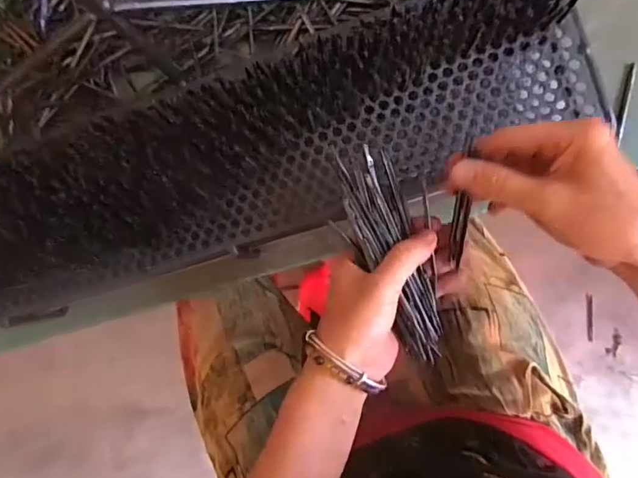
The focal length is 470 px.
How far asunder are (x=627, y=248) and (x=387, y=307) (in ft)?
0.460

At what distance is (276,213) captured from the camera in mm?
371

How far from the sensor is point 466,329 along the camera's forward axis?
1.502 feet

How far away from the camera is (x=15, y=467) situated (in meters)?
1.238

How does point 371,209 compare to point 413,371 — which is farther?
point 413,371

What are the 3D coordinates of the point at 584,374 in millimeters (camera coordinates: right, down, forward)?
(590, 301, 1041)

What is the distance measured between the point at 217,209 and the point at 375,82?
161 millimetres

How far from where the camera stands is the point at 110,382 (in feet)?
3.886

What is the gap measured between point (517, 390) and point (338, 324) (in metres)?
0.239

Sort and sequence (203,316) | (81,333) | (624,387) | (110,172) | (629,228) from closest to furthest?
1. (629,228)
2. (110,172)
3. (203,316)
4. (624,387)
5. (81,333)

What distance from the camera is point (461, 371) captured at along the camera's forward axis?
460 mm

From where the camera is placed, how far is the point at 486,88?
0.359m

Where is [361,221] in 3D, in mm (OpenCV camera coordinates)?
(30, -12, 327)

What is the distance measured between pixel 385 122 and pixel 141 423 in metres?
1.130

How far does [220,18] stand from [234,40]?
0.023 metres

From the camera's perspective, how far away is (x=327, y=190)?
1.220ft

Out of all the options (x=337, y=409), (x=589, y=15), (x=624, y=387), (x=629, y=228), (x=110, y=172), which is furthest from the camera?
(x=624, y=387)

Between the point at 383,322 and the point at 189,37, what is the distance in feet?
1.126

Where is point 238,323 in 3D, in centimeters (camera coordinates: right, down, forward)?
(-9.4, 10.0, 54.7)

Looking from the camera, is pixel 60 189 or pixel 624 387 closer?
pixel 60 189

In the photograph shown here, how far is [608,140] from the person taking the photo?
27.0 cm

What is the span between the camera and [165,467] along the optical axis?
3.981 ft

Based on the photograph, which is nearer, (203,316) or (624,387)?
(203,316)
